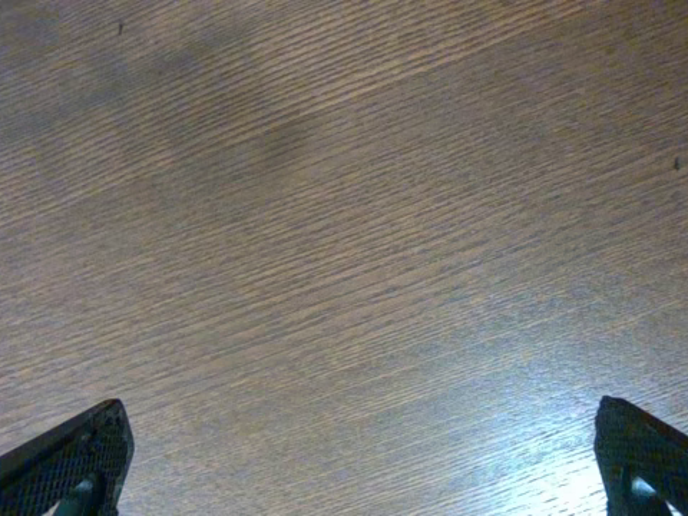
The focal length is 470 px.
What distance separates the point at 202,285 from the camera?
215 mm

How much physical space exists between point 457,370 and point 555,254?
6.9 centimetres

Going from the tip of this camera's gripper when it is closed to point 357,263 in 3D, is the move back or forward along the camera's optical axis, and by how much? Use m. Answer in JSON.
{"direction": "forward", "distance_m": 0.118}

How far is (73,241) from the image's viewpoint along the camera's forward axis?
0.22 metres

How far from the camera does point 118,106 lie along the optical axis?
215mm

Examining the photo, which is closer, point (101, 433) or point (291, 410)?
point (101, 433)

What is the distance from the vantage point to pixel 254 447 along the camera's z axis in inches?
8.51

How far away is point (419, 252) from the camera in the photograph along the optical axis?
211 mm

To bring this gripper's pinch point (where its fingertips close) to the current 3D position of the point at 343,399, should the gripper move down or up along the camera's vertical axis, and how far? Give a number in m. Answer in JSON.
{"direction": "down", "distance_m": 0.030}

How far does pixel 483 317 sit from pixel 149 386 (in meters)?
0.16

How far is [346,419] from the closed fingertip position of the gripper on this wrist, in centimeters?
12.6

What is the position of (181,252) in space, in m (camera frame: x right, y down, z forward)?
(-0.075, -0.002, 0.215)

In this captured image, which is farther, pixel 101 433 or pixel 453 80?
pixel 453 80

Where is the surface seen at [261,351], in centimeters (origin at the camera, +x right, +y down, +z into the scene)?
(-3.8, 4.3, 21.5)

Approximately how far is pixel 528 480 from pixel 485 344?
0.07 meters

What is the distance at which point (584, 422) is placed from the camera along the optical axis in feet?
0.69

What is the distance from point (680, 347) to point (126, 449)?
0.748 feet

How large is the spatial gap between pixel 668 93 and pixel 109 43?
257 mm

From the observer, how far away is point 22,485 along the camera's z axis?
70 mm

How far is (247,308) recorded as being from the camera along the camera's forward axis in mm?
215

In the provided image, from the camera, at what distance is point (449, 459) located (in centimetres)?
21.3

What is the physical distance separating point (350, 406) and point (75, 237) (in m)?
0.15

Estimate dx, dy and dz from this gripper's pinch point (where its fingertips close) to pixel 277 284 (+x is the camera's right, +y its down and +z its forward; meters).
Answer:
(-0.032, -0.022, 0.119)

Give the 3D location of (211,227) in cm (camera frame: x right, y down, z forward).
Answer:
(-6.1, -1.4, 21.5)
